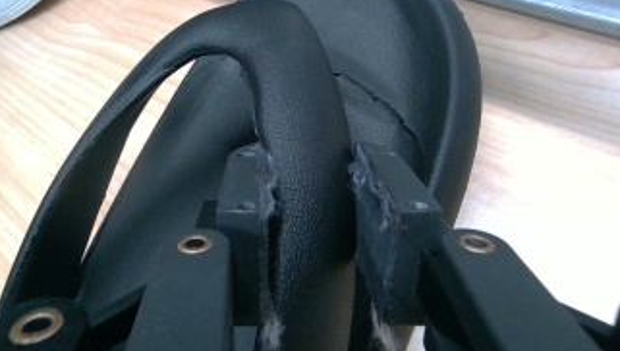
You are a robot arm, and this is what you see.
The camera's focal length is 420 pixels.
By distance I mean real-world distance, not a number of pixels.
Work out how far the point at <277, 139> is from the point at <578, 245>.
109 mm
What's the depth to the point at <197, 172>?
128 mm
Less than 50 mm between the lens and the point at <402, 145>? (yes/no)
no
